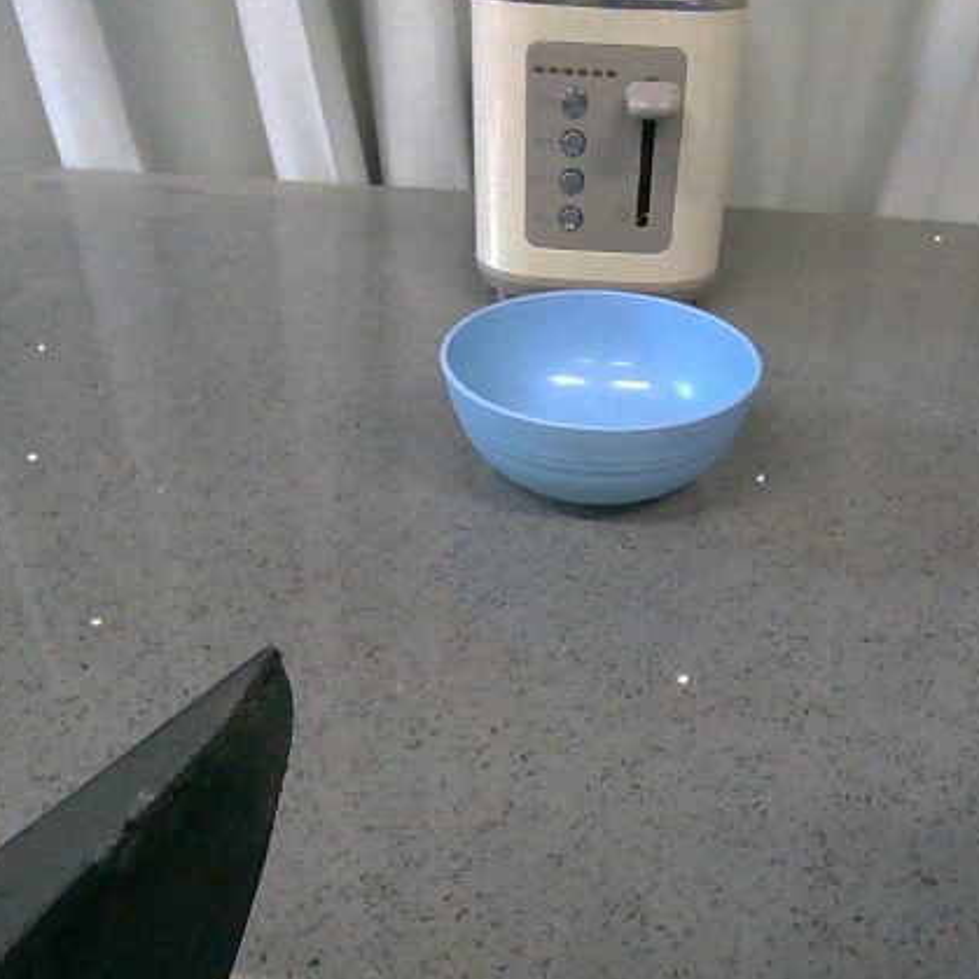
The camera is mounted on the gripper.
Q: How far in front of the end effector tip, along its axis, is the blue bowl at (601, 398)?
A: 342 mm
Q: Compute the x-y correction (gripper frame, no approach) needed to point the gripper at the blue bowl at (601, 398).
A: 1 mm right; 122 mm down
